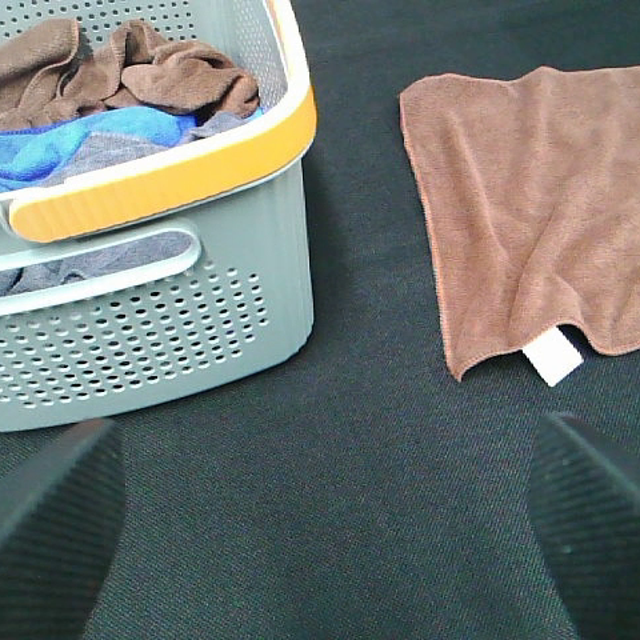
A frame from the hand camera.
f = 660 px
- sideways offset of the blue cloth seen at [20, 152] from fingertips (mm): 215 to the left
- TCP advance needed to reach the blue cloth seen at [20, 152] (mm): 386
